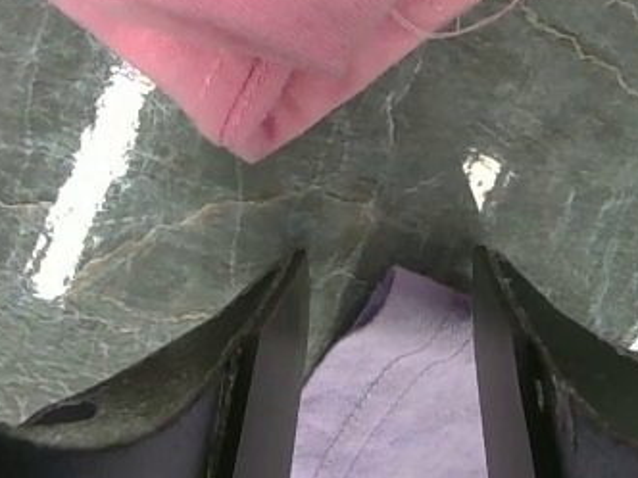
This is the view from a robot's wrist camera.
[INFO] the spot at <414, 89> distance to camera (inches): 5.5
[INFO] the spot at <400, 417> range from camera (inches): 6.7
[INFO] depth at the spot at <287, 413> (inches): 4.6
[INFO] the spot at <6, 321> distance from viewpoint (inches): 6.2
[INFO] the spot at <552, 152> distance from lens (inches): 5.7
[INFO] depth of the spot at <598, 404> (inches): 2.9
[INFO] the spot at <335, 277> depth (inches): 6.1
